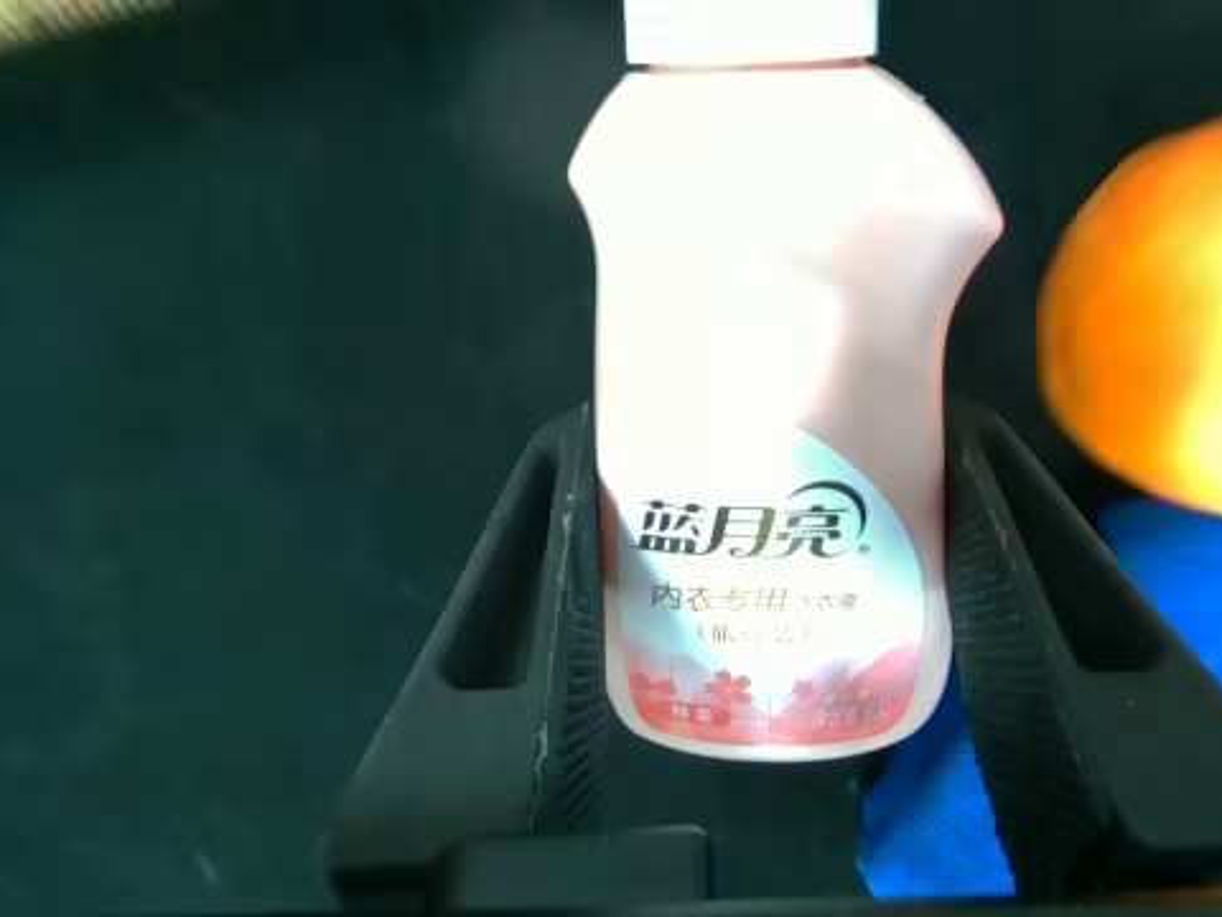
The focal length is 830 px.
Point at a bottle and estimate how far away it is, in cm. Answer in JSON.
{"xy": [787, 199], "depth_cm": 8.7}
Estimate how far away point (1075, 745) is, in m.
0.071
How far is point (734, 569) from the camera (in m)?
0.097
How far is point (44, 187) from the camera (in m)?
0.166
